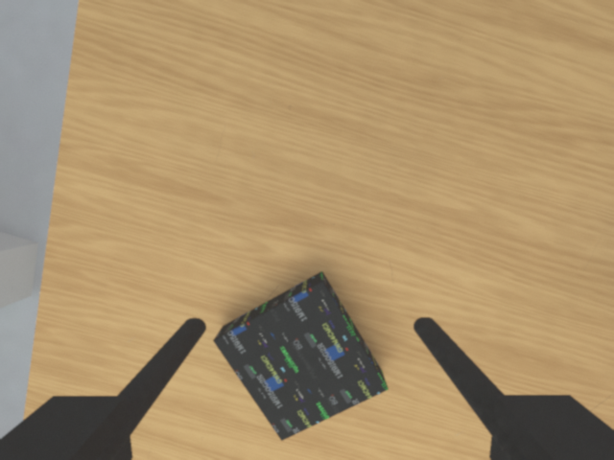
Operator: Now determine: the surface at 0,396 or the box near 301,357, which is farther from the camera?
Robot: The surface at 0,396
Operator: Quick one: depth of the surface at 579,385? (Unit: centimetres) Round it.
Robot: About 25 centimetres
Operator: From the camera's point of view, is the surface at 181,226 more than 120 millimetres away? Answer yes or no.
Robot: Yes
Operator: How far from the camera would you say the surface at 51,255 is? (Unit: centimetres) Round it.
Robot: About 25 centimetres
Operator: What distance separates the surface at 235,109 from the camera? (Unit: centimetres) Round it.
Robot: About 22 centimetres
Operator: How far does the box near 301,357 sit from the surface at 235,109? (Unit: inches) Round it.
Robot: About 8 inches
